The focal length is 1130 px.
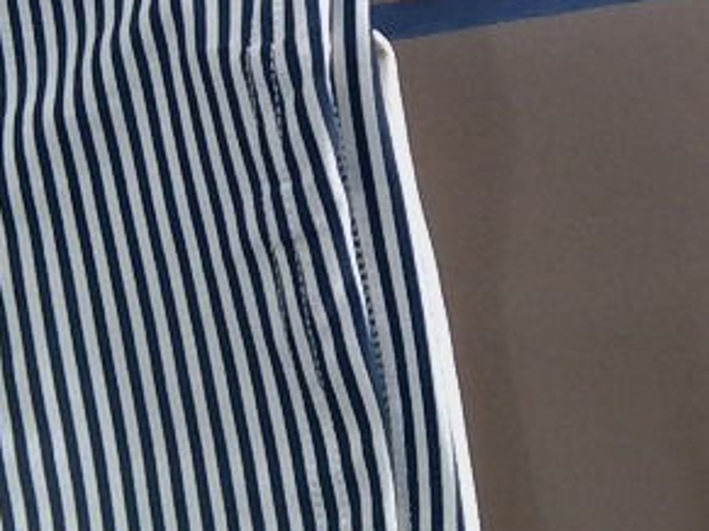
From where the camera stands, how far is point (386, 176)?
27.0 centimetres

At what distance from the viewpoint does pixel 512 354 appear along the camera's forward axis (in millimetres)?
282

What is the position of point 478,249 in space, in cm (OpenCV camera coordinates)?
(3.1, -0.4, 28.4)

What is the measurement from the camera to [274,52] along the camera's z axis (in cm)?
26.8

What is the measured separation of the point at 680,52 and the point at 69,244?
160mm

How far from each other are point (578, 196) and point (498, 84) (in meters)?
0.035

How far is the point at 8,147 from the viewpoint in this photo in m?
0.285

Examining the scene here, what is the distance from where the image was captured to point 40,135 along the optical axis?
0.935ft

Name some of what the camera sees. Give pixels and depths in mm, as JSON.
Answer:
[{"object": "cream strip", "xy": [437, 400], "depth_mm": 272}]

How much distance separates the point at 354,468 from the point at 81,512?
0.226ft

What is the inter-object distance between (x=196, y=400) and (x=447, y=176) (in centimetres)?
8.4

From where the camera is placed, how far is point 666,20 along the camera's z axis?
28.2 cm

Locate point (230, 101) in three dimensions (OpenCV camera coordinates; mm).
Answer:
(-30, -40, 271)

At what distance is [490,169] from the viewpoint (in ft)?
0.931

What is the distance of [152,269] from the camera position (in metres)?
0.281
